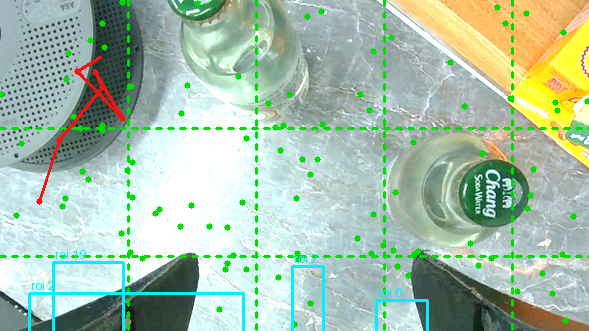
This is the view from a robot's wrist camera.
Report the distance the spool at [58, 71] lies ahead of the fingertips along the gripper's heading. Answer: 0.172 m
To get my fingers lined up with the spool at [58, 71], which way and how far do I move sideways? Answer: 0.174 m to the left
